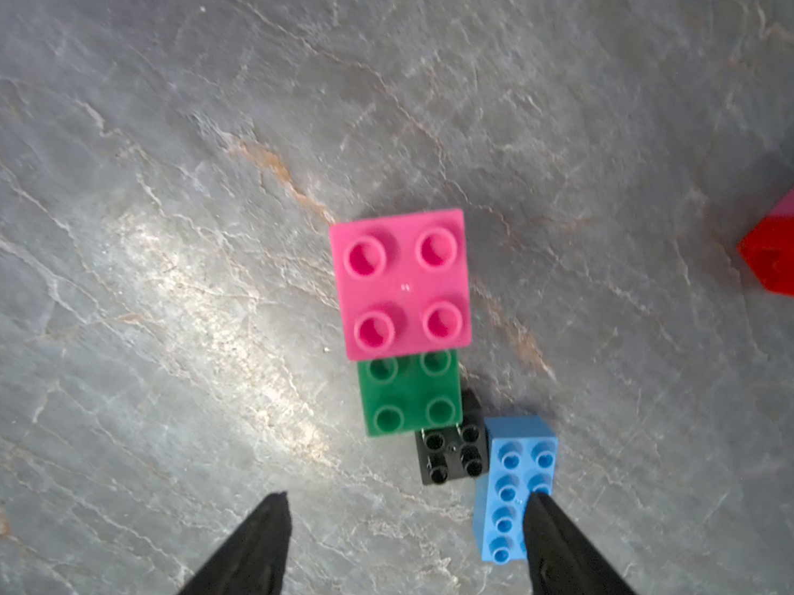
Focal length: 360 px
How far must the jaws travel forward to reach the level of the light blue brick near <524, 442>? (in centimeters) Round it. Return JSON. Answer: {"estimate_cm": 6}
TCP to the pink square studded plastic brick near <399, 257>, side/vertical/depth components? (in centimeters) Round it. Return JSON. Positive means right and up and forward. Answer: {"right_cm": 0, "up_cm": 6, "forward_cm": 2}
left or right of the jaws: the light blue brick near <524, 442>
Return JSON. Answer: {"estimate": "right"}
